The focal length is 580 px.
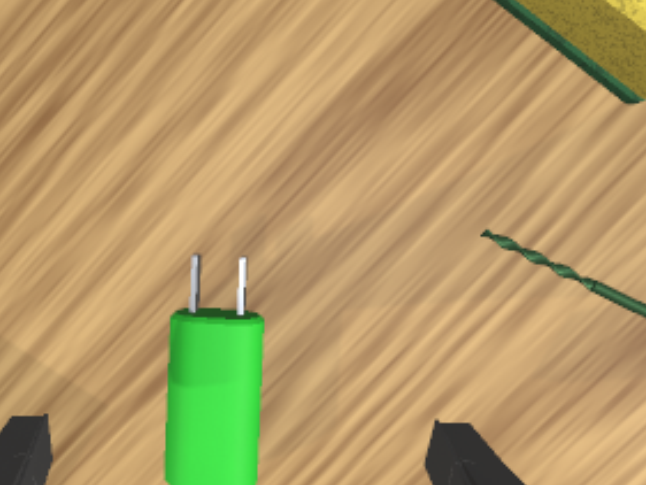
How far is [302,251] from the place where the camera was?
6.47 inches

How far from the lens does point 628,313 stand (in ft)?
0.56

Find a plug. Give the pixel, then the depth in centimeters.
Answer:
(214, 394), 14.4 centimeters

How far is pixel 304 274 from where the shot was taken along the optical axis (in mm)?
165

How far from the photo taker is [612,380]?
6.69 inches

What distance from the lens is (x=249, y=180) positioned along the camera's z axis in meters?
0.16

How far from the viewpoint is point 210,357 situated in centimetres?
14.4
